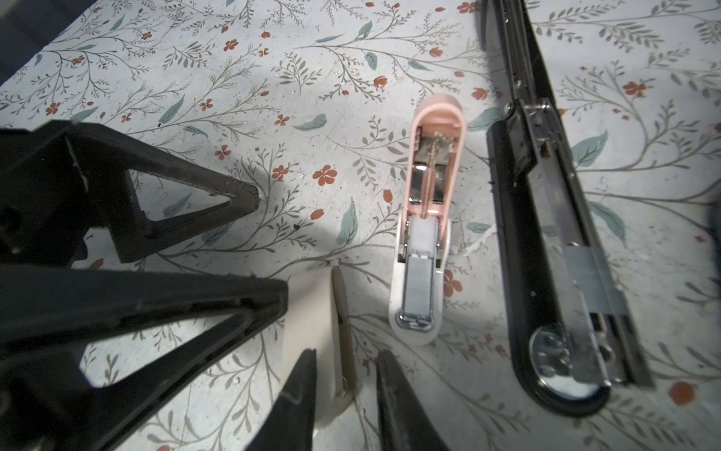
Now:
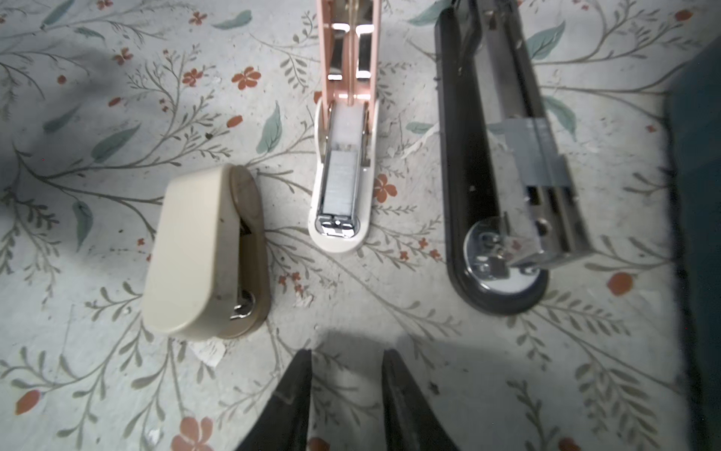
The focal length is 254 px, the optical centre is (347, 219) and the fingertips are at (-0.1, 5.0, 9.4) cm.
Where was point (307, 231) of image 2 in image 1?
[387, 321]
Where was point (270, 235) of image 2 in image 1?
[353, 320]
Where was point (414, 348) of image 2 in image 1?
[487, 439]
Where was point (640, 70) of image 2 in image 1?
[685, 180]
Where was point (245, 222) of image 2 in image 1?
[340, 316]
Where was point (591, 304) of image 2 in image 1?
[654, 412]
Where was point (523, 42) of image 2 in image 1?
[574, 171]
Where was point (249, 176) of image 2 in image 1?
[336, 268]
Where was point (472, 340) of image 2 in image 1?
[541, 436]
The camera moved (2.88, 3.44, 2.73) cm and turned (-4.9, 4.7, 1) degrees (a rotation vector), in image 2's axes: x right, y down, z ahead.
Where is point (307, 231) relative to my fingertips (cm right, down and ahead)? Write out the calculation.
In image 1: (387, 321)
Lens distortion: small, but non-square pixels can throw off triangulation
Estimated depth ≈ 11.9 cm
Right of the camera = (x - centre x) * depth / focal length = (307 - 347) * 11.9 / 254 = -1.9 cm
Down from the camera = (y - centre y) * depth / focal length = (231 - 219) * 11.9 / 254 = 0.6 cm
Offset = (right, down, depth) - fingertips = (-1.9, 0.6, 11.9) - (-0.1, 5.0, 9.4) = (-1.8, -4.4, 2.5) cm
Between the fingers? no
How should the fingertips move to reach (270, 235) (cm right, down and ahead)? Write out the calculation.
In image 1: (353, 320)
Lens distortion: small
Without the rotation = (353, 320) rotated by (4.9, -4.7, -1) degrees = (334, 296)
Shift in x = 334 - 270 = 64 px
Pixels from centre = 334 - 347 = -13 px
Depth = (focal length * move right - pixels from centre * move ahead) / shift = (254 * 2.88 - (-13) * 2.73) / 64 = (731.52 - (-35.49)) / 64 = 767.01 / 64 = 12.0 cm
Right of the camera = (x - centre x) * depth / focal length = (270 - 347) * 12.0 / 254 = -3.6 cm
Down from the camera = (y - centre y) * depth / focal length = (235 - 219) * 12.0 / 254 = 0.8 cm
Offset = (right, down, depth) - fingertips = (-3.6, 0.8, 12.0) - (-0.1, 5.0, 9.4) = (-3.5, -4.2, 2.6) cm
Between the fingers? no
